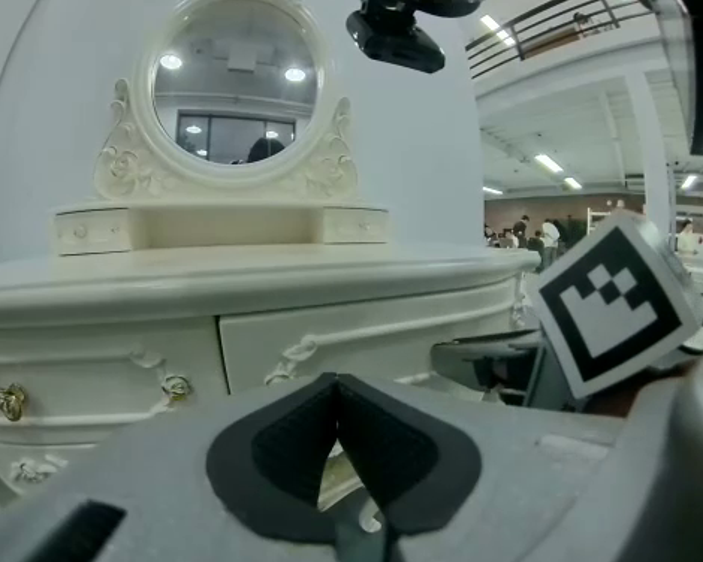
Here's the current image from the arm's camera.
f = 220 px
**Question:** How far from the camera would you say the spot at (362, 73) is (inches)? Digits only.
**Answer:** 21.2

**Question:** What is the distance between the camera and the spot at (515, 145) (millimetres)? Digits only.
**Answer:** 3559

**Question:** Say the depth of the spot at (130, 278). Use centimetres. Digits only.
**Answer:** 10.9

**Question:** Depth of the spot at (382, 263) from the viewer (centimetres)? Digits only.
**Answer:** 18.6

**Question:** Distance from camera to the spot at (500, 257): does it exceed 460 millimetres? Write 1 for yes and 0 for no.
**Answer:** 0

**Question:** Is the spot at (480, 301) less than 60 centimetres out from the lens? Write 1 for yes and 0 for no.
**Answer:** 1

